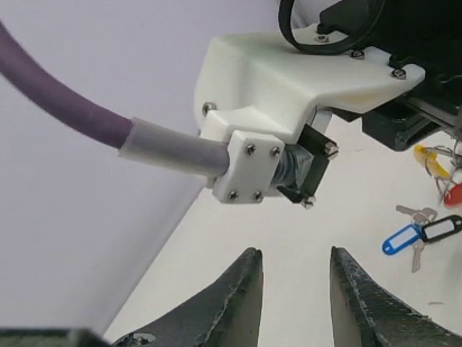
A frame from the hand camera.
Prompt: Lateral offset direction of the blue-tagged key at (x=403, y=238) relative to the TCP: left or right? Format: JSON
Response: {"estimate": "right"}

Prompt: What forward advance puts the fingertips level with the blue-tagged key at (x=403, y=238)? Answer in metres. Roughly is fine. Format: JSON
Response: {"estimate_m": 0.20}

